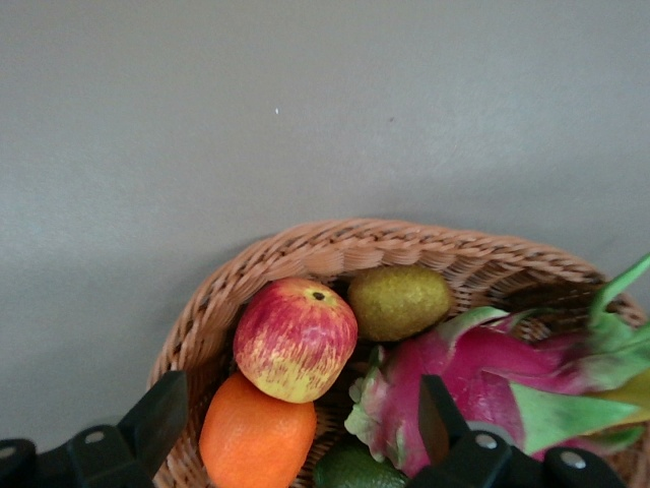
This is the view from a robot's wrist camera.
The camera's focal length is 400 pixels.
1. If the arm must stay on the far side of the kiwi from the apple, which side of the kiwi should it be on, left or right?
Right.
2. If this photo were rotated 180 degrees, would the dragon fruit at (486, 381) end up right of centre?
No.
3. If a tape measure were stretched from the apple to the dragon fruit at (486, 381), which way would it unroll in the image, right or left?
Right.
